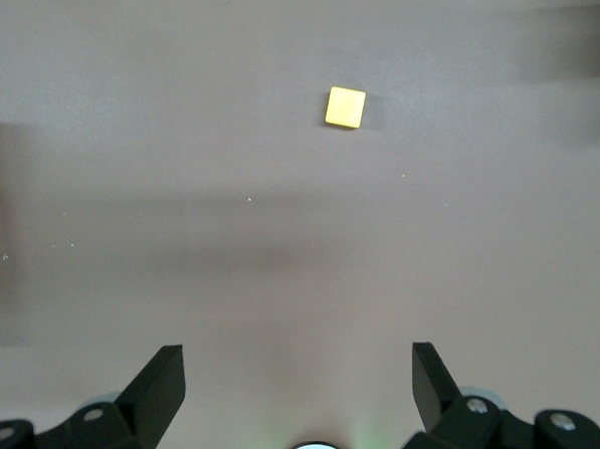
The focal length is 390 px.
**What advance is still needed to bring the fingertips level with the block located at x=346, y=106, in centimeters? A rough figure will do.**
41

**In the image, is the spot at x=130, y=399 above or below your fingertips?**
below

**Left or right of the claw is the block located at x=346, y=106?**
right

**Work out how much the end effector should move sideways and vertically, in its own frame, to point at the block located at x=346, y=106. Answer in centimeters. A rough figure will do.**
5 to the right, then 16 up

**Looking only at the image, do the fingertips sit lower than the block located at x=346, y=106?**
yes

